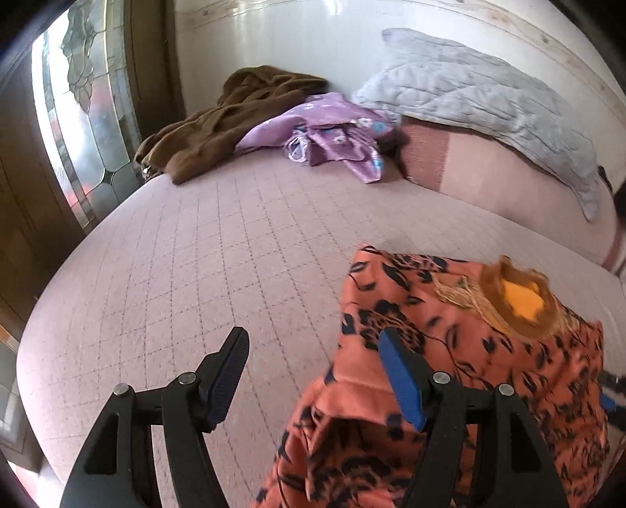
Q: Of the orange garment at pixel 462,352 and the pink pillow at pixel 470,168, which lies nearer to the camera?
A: the orange garment
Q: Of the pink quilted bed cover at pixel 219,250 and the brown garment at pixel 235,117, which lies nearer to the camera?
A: the pink quilted bed cover
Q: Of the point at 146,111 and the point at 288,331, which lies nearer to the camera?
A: the point at 288,331
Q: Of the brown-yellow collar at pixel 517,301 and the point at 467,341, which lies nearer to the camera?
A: the point at 467,341
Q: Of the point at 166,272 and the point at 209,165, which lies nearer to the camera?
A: the point at 166,272
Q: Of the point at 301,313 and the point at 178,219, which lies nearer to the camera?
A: the point at 301,313
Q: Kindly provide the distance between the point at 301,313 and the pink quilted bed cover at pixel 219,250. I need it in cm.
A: 13.6 cm
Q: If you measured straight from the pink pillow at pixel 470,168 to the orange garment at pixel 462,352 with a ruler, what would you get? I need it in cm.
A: 39.2 cm
